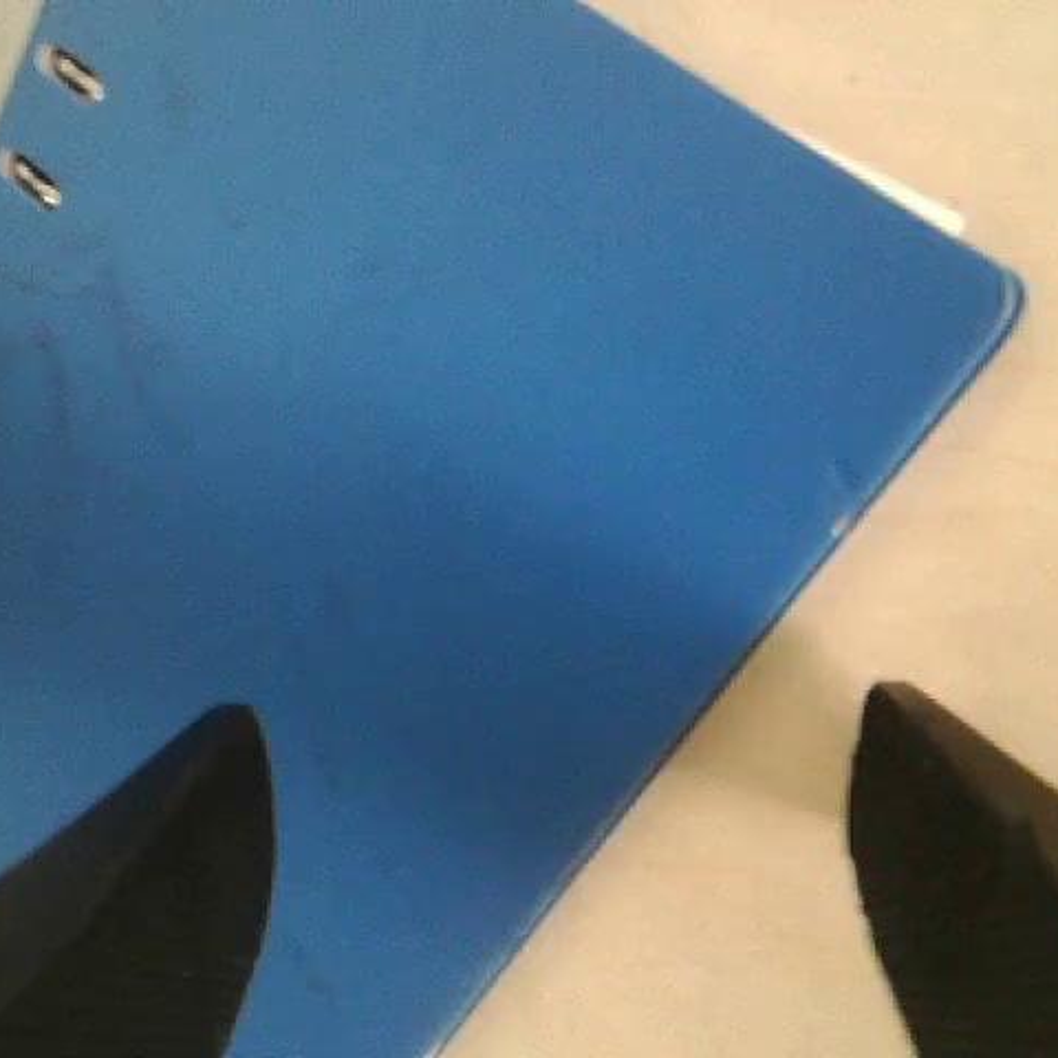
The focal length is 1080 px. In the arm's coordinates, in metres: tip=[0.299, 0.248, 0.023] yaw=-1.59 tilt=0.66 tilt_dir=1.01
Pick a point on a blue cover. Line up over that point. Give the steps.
Blue cover: pixel (446, 463)
Going straight down, the gripper lands at: (629, 757)
Error right in the image ≈ -0.027 m
Error up in the image ≈ 0.035 m
Image right, in the arm's axes = (cos(yaw), sin(yaw)) = (cos(-1.59), sin(-1.59)) = (-0.019, -1.000)
Image up, in the arm's axes = (-sin(yaw), cos(yaw)) = (1.000, -0.019)
Move = error right · image right + error up · image up = -0.027 · (-0.019, -1.000) + 0.035 · (1.000, -0.019) = (0.036, 0.026) m
Target = tip + move = (0.299, 0.248) + (0.036, 0.026) = (0.335, 0.274) m
Distance to move = √(0.036² + 0.026²) = 0.044 m
Already lined up (within 0.02 m)? 0.044 ≥ 0.02, so no
